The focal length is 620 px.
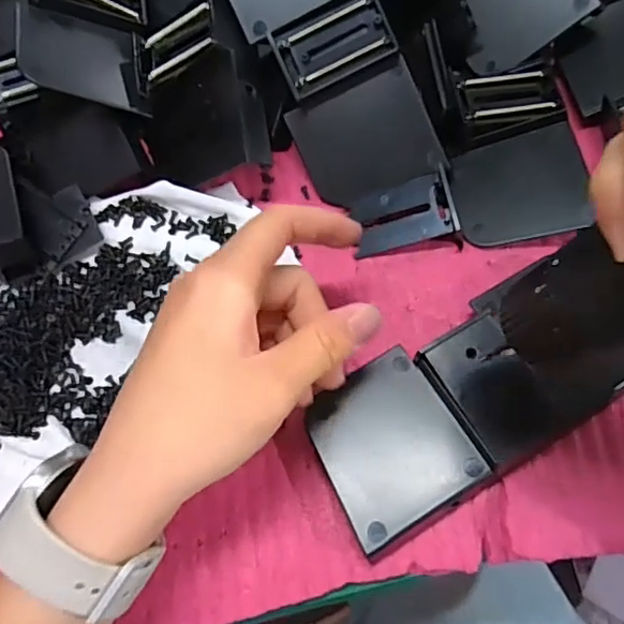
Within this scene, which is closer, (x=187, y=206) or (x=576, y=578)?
(x=187, y=206)

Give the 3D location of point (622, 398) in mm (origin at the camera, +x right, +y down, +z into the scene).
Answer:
(150, 41, 295)

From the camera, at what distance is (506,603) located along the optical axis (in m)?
0.456

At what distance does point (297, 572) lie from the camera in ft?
0.917

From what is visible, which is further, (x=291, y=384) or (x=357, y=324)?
(x=357, y=324)

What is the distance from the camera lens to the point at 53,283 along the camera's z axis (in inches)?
13.06

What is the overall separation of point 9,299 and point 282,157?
167 millimetres

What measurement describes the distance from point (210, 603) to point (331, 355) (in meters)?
0.127

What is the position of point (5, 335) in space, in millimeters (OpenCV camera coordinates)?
(-155, 11, 322)

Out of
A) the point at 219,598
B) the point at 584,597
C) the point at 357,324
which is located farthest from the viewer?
the point at 584,597

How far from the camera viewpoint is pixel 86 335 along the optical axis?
32.1 centimetres

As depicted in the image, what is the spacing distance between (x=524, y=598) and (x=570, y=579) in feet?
1.667

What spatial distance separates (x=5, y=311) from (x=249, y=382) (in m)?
0.180

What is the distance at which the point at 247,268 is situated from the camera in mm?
225

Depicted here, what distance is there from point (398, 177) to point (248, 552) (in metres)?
0.203

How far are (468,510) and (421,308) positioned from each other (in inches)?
3.93

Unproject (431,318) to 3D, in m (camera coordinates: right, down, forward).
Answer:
(0.062, 0.003, 0.315)

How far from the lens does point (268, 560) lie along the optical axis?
28.2 cm

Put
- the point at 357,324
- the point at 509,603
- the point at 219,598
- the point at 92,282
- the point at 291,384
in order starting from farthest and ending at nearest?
the point at 509,603 → the point at 92,282 → the point at 219,598 → the point at 357,324 → the point at 291,384

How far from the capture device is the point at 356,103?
12.97 inches

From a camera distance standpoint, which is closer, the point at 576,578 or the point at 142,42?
the point at 142,42

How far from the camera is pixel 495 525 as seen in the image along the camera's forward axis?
0.278 m

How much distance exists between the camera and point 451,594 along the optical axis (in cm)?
46.4
